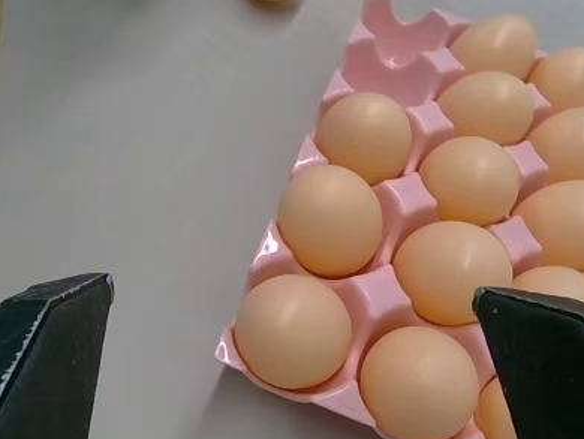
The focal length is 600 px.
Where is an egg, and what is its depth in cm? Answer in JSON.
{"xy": [294, 322], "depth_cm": 19.1}
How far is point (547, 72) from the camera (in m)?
0.291
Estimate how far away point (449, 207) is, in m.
0.233
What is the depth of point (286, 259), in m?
0.214
